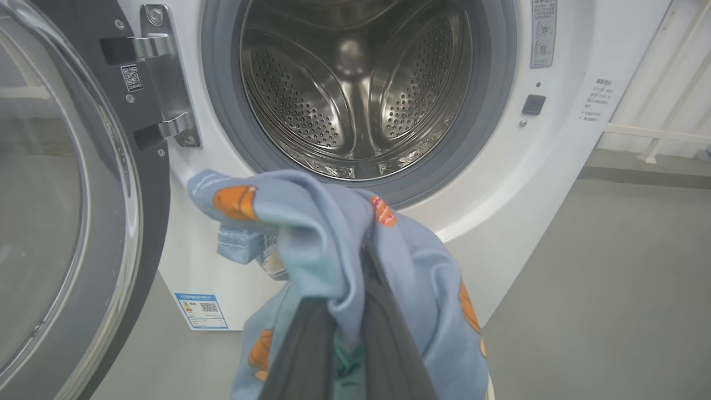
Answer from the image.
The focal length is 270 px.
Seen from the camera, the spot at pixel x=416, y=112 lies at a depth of 64.8 cm.
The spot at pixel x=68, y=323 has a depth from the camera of 17.5 cm.
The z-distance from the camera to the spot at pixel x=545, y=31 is 27.2 cm.
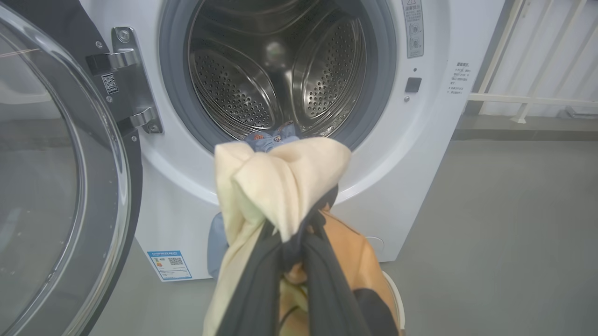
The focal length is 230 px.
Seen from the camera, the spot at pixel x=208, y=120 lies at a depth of 37.3 cm.
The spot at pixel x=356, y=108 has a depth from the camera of 39.9 cm.
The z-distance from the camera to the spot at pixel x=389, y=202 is 47.8 cm.
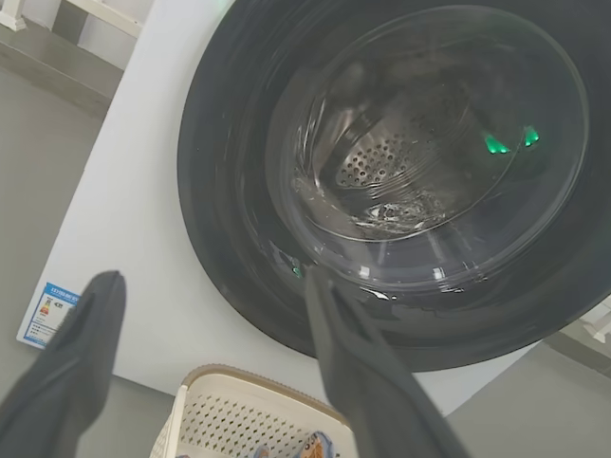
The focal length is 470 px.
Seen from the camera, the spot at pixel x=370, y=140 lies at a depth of 51.5 cm.
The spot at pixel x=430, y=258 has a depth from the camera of 58.9 cm.
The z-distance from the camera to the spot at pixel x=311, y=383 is 64.2 cm.
